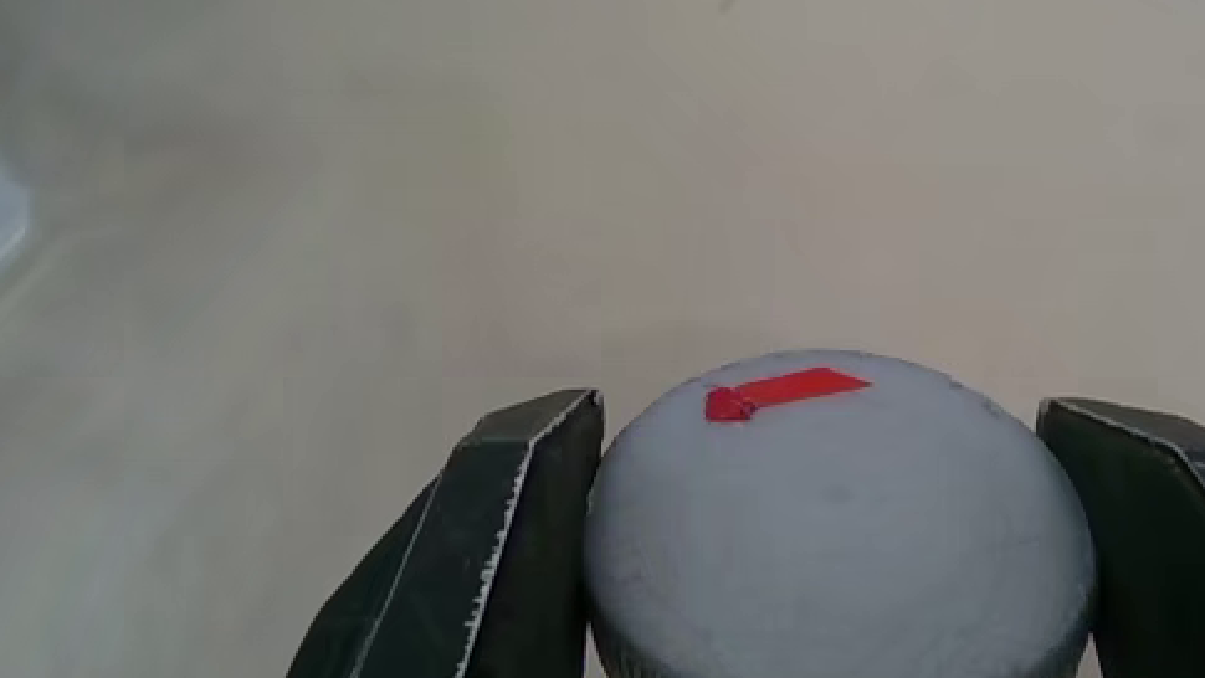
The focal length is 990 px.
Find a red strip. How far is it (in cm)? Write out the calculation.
Position in the image: (741, 401)
Edge pixels: (707, 409), (858, 378)
Size in pixels = √((858 - 707)² + (409 - 378)²) = 154 px
Physical size ≈ 1.5 cm
Distance = focal length × physical size / size in pixels = 990 × 1.5 / 154 = 9.6 cm
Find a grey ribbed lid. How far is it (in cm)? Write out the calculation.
Position in the image: (841, 584)
Edge pixels: (587, 574), (1091, 574)
Size in pixels = 1091 - 587 = 504 px
Physical size ≈ 4.2 cm
Distance = focal length × physical size / size in pixels = 990 × 4.2 / 504 = 8.2 cm
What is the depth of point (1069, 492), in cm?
8.7
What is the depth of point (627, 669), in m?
0.076
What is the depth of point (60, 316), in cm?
12.6
